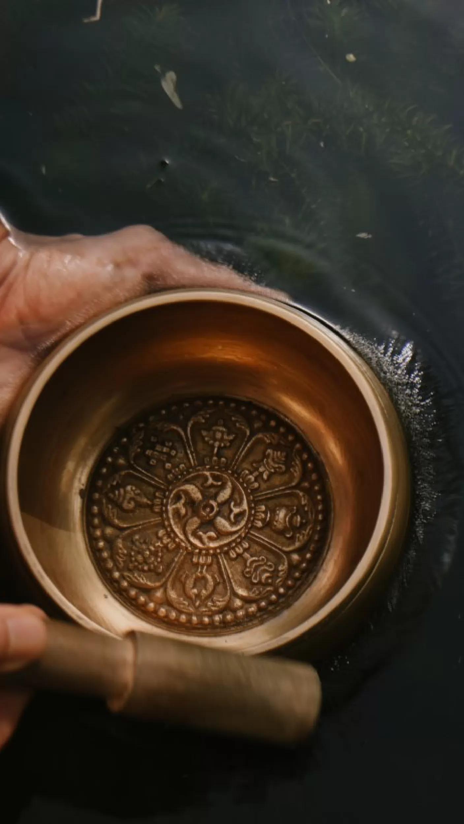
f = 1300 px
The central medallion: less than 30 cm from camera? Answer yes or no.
No
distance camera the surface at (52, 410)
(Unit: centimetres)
38 cm
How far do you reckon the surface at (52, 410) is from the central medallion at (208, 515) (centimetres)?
6 cm
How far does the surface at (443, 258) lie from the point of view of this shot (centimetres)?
41 cm
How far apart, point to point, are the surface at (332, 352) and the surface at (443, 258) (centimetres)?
6 cm
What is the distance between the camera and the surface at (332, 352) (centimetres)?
37 cm
